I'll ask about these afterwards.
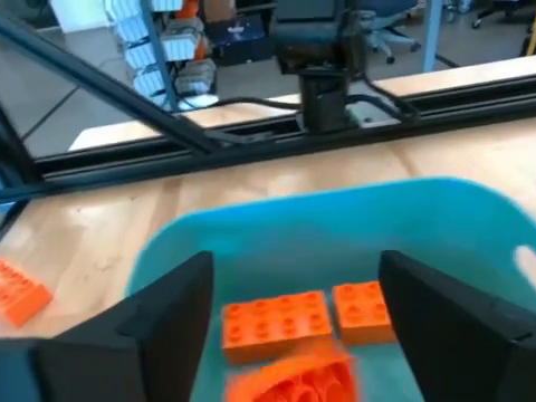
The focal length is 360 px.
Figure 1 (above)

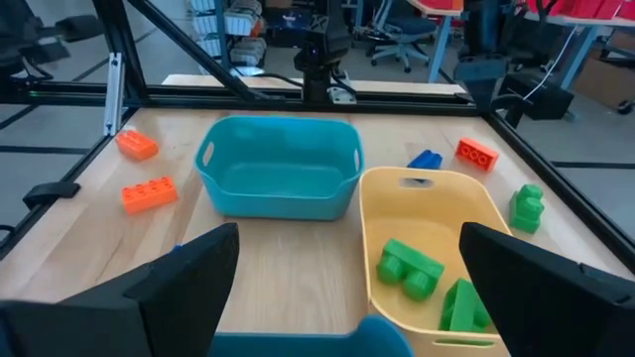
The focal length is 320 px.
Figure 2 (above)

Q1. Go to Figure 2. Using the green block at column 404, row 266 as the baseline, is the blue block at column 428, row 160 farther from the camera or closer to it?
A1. Farther

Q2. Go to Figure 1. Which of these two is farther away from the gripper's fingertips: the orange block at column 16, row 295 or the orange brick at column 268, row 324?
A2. The orange block

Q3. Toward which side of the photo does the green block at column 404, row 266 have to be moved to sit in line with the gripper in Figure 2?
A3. Left

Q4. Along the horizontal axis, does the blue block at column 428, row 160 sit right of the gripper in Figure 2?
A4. Yep

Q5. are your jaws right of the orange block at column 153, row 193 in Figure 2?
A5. Yep

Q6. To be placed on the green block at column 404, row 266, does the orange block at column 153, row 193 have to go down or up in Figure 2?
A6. Down

